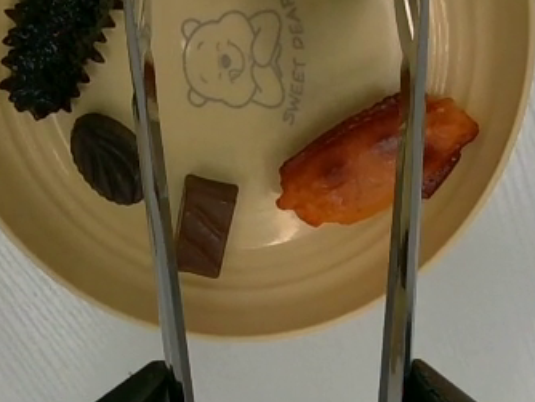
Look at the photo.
Is the yellow plate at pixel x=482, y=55 to your left, gripper-wise?
[1] Yes
[2] No
2

how much further forward from the gripper tips to the dark brown block
[1] 90mm
[2] 955mm
[3] 435mm
[4] 198mm
1

From the wrist camera, does the dark brown block show up left or right of the gripper?
[1] left
[2] right
1

How far is the yellow plate from where the picture was taken?
[1] 372mm
[2] 223mm
2

